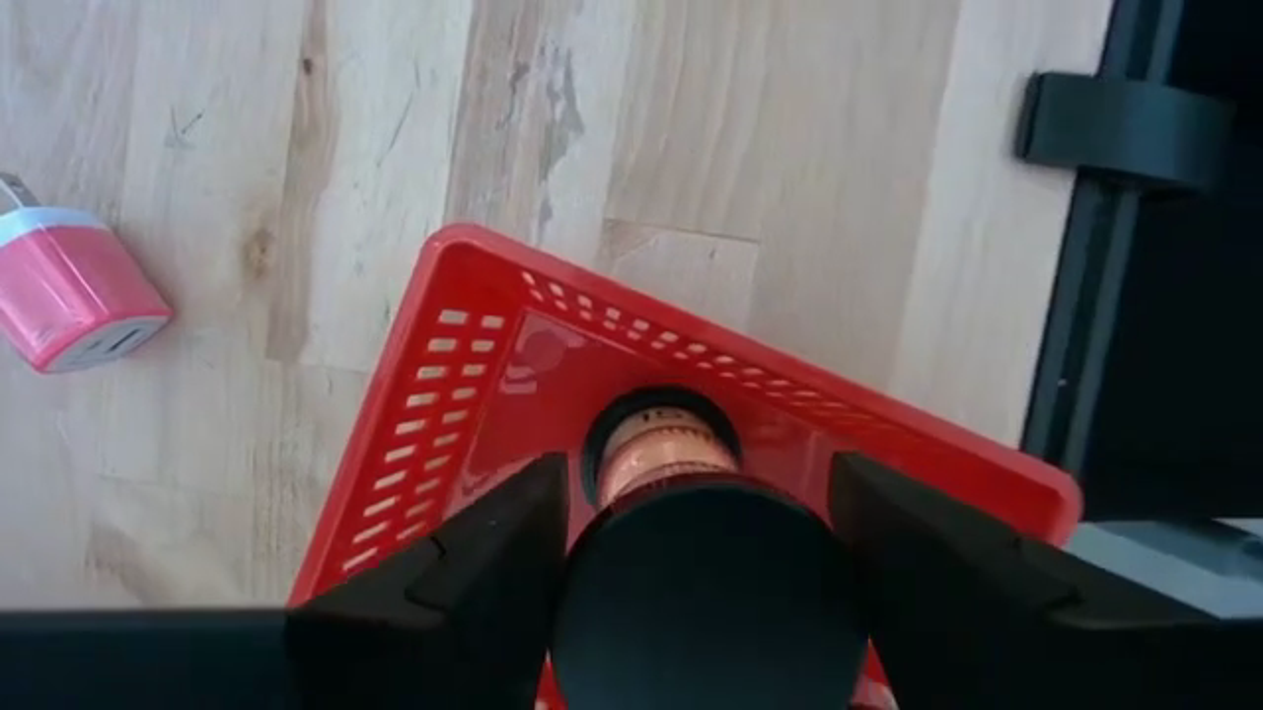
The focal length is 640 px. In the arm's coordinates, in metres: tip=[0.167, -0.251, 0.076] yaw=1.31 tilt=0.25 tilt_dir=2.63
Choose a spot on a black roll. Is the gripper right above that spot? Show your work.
Black roll: at (713, 590)
Where the gripper would land: (695, 473)
Error right in the image ≈ -0.002 m
Error up in the image ≈ -0.007 m
Image right, in the arm's axes = (cos(yaw), sin(yaw)) = (cos(1.31), sin(1.31)) = (0.258, 0.966)
Image up, in the arm's axes = (-sin(yaw), cos(yaw)) = (-0.966, 0.258)
Move = error right * image right + error up * image up = -0.002 * (0.258, 0.966) + (-0.007) * (-0.966, 0.258) = (0.006, -0.004) m
New position = tip + move = (0.167, -0.251) + (0.006, -0.004) = (0.173, -0.255) m
Distance to move = sqrt(0.006^2 + (-0.004)^2) = 0.007 m
Lined up (within 0.02 m)? 0.007 < 0.02, so yes
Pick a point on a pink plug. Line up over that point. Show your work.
Pink plug: at (72, 286)
Where the gripper would land: (695, 473)
Error right in the image ≈ -0.145 m
Error up in the image ≈ 0.033 m
Image right, in the arm's axes = (cos(yaw), sin(yaw)) = (cos(1.31), sin(1.31)) = (0.258, 0.966)
Image up, in the arm's axes = (-sin(yaw), cos(yaw)) = (-0.966, 0.258)
Move = error right * image right + error up * image up = -0.145 * (0.258, 0.966) + 0.033 * (-0.966, 0.258) = (-0.069, -0.132) m
New position = tip + move = (0.167, -0.251) + (-0.069, -0.132) = (0.098, -0.383) m
Distance to move = sqrt((-0.069)^2 + (-0.132)^2) = 0.149 m
Lined up already (within 0.02 m)? 0.149 >= 0.02, so no
